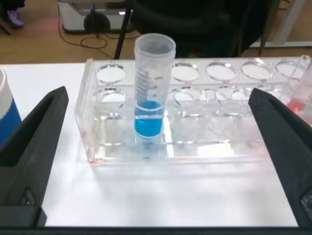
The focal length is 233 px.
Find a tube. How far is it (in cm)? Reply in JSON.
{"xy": [152, 90], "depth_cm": 18.0}
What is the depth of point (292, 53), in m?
1.620
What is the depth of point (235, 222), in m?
0.195
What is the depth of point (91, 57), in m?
1.622
